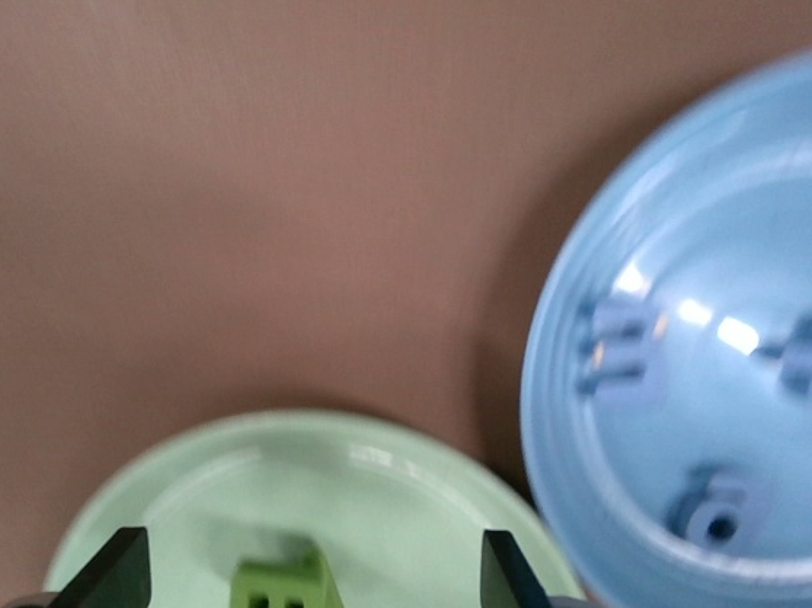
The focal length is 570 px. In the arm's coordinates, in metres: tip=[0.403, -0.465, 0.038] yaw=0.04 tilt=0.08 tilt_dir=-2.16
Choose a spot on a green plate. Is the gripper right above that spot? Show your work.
Green plate: at (396, 508)
Going straight down, the gripper lands at: (329, 497)
Gap right in the picture ~ 0.025 m
Gap up in the picture ~ -0.004 m
Picture right, in the arm's axes = (cos(yaw), sin(yaw)) = (cos(0.04), sin(0.04)) = (0.999, 0.040)
Picture up, in the arm's axes = (-sin(yaw), cos(yaw)) = (-0.040, 0.999)
Move = gap right * picture right + gap up * picture up = 0.025 * (0.999, 0.040) + (-0.004) * (-0.040, 0.999) = (0.025, -0.003) m
Goal = tip + move = (0.403, -0.465) + (0.025, -0.003) = (0.428, -0.468) m
Distance to move = sqrt(0.025**2 + (-0.003)**2) = 0.025 m
Lined up (within 0.02 m)? 0.025 >= 0.02, so no
